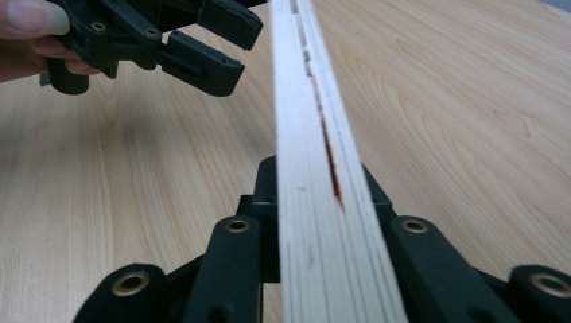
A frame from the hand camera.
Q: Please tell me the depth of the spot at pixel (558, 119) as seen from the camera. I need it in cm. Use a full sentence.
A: The depth of the spot at pixel (558, 119) is 22.1 cm.
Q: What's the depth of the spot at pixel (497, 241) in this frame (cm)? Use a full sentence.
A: From the viewpoint of this photo, the spot at pixel (497, 241) is 16.8 cm away.
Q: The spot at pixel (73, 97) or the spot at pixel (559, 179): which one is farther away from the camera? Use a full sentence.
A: From the camera's viewpoint, the farther of the spot at pixel (73, 97) and the spot at pixel (559, 179) is the spot at pixel (73, 97).
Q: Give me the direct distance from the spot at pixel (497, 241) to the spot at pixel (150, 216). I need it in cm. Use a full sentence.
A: The estimated distance from the spot at pixel (150, 216) to the spot at pixel (497, 241) is 21.6 cm.
